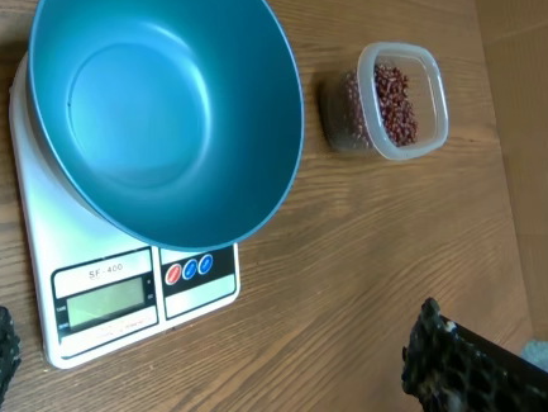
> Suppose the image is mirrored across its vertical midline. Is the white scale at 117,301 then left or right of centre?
right
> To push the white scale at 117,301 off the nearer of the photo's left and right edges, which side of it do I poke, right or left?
right
